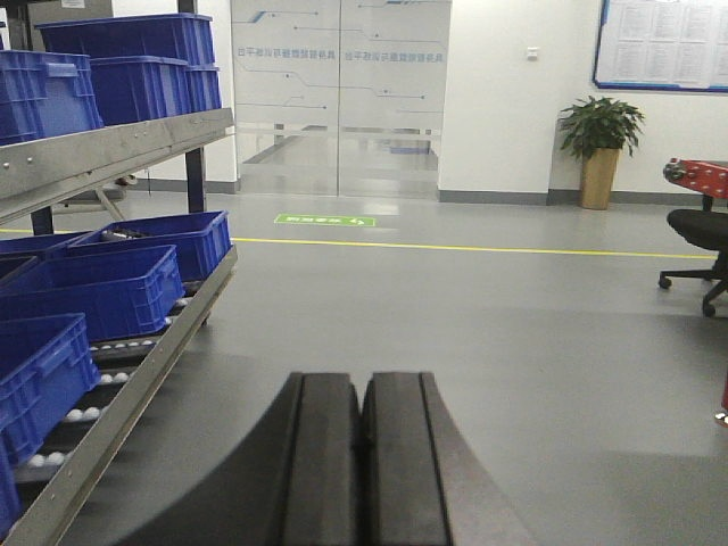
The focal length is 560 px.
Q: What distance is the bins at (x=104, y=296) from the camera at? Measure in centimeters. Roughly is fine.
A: 149
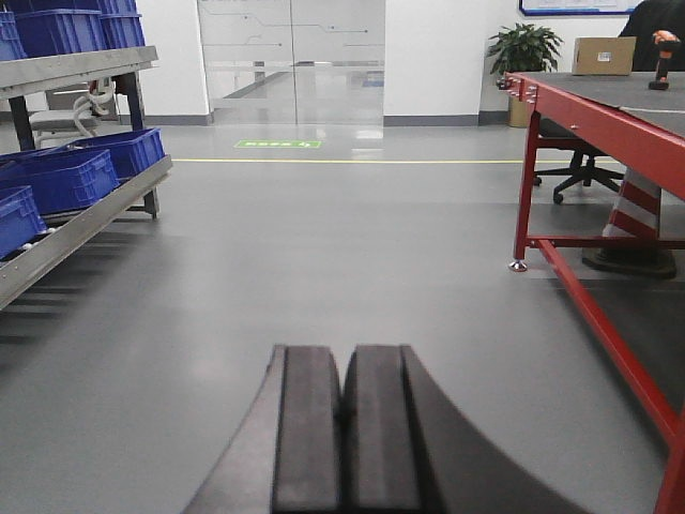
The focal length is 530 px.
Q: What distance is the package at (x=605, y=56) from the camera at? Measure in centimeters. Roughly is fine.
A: 229
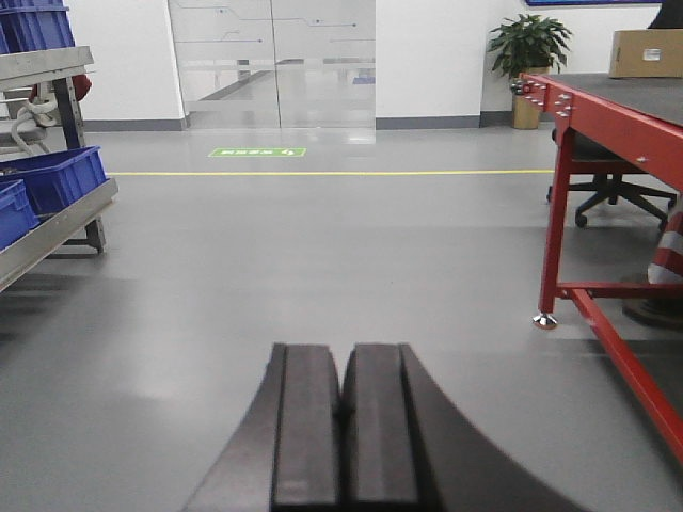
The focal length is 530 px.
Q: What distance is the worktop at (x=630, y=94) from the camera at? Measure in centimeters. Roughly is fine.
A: 151
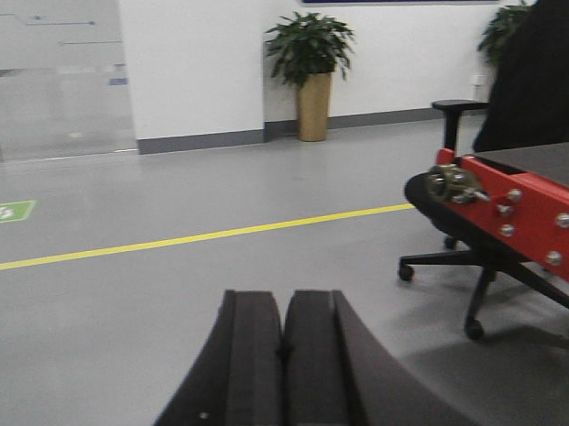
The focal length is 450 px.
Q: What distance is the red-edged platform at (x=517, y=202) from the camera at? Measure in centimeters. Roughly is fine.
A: 72
